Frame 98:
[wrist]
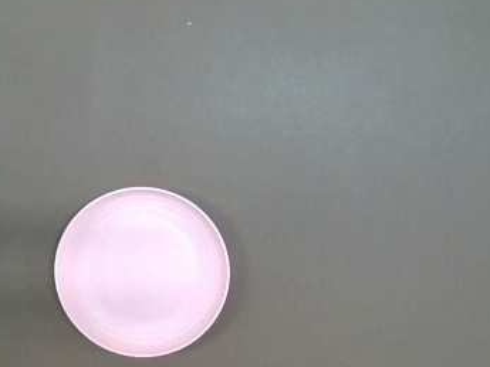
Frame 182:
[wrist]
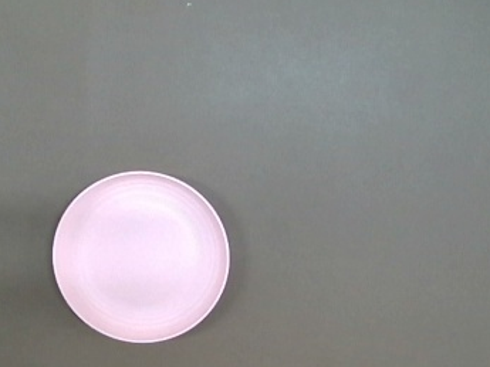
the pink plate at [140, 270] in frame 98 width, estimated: 19.7 centimeters
